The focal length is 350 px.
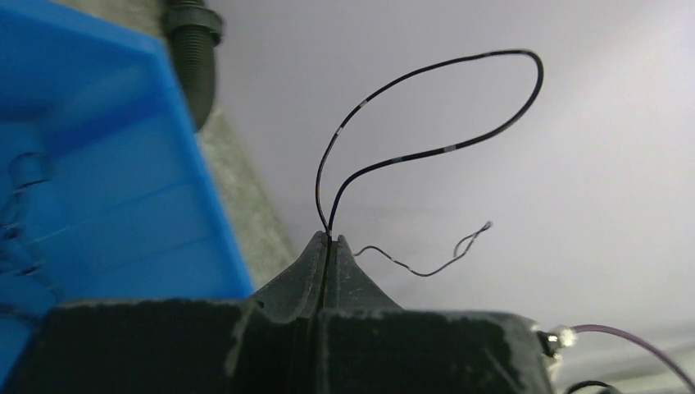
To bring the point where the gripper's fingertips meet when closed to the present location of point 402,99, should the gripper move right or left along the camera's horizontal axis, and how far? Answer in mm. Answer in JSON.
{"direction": "right", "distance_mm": 83}

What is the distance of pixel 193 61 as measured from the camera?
38.9 centimetres

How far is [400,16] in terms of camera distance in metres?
0.449

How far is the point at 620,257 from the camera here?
56.5 cm

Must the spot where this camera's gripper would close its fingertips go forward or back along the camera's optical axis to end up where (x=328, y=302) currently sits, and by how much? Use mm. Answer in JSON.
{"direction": "back", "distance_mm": 71}

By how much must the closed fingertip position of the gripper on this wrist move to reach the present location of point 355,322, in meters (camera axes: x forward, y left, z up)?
(-0.116, -0.007, 0.006)

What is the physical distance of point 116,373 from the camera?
0.098ft

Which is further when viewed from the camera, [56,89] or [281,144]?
[281,144]

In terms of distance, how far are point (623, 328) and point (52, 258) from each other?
2.682ft

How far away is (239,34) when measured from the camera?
47.6cm

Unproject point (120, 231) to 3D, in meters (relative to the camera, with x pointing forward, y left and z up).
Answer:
(0.234, 0.151, -0.021)

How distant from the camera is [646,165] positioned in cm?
49.8

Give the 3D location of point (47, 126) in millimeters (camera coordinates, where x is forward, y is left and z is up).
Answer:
(231, 198, 48)

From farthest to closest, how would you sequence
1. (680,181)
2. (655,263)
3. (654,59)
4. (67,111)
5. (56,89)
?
(655,263) → (680,181) → (654,59) → (67,111) → (56,89)

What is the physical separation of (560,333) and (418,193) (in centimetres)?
26.4

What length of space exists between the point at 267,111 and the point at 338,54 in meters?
0.131

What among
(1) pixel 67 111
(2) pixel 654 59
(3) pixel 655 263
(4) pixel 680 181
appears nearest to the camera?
(1) pixel 67 111

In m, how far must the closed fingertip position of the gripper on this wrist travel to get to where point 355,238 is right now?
0.454

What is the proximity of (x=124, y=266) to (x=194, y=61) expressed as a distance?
0.821 feet

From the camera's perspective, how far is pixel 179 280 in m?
0.231

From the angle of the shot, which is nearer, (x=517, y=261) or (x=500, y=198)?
(x=500, y=198)

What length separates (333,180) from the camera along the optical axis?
55.7 centimetres

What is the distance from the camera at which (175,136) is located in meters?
0.215

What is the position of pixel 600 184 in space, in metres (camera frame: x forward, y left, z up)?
(0.517, -0.374, 0.022)

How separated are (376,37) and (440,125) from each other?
0.149 m

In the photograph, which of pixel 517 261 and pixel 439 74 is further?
pixel 517 261

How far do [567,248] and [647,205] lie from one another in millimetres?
125
